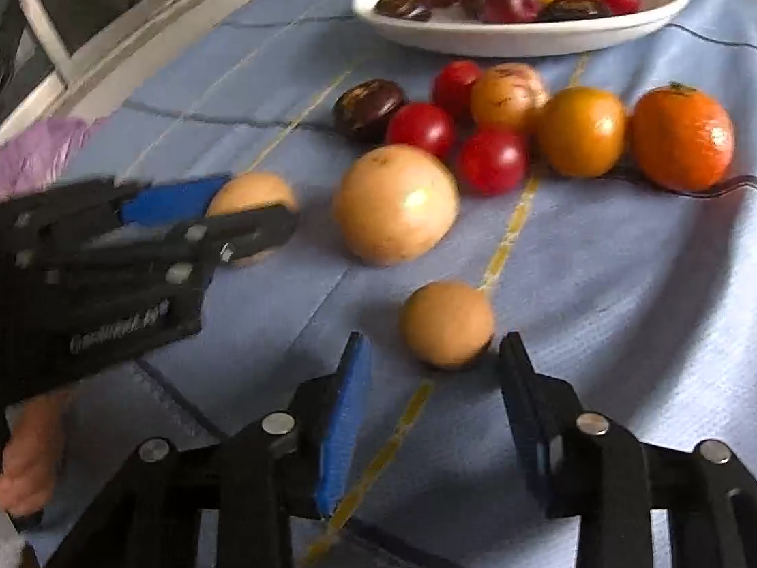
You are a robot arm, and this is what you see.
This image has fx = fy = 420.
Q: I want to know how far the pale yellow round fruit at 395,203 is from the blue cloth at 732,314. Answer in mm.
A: Straight line: 120 millimeters.
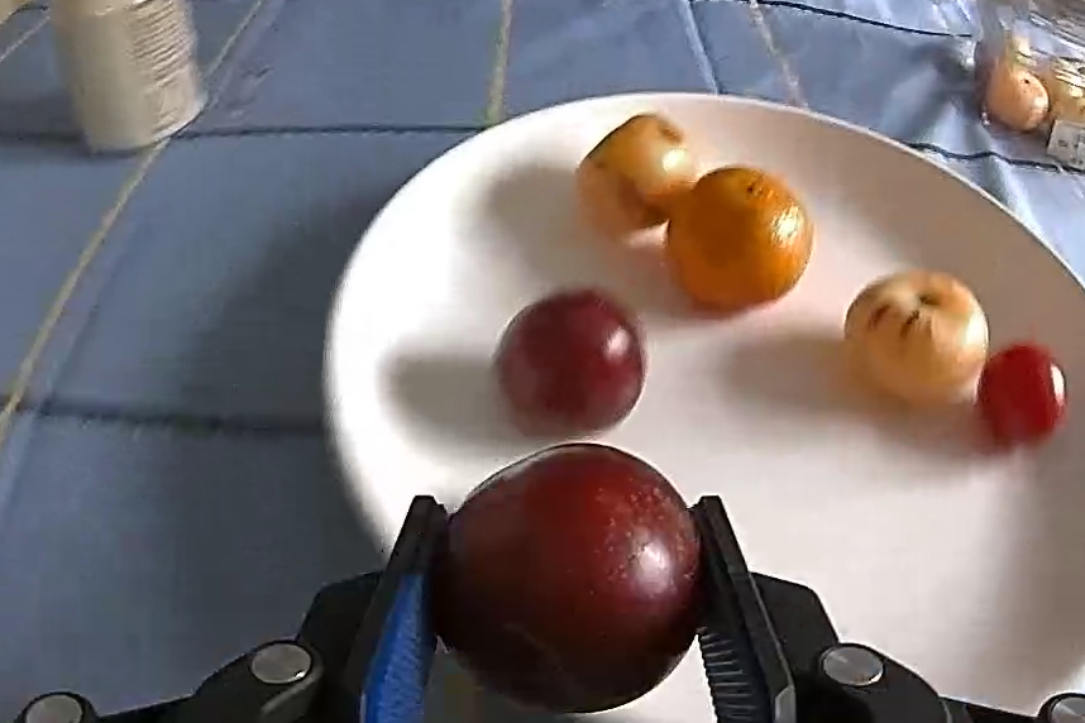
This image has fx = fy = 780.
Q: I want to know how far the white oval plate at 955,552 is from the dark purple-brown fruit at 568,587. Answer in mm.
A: Straight line: 152 millimeters.
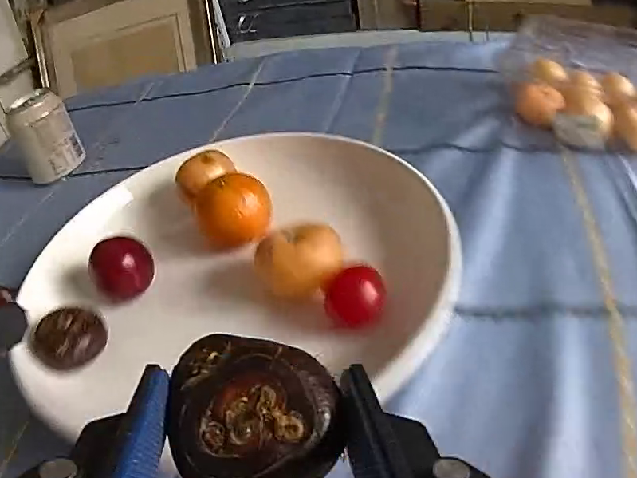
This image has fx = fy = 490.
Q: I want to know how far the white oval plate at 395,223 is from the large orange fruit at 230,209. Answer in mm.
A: Straight line: 97 millimeters.
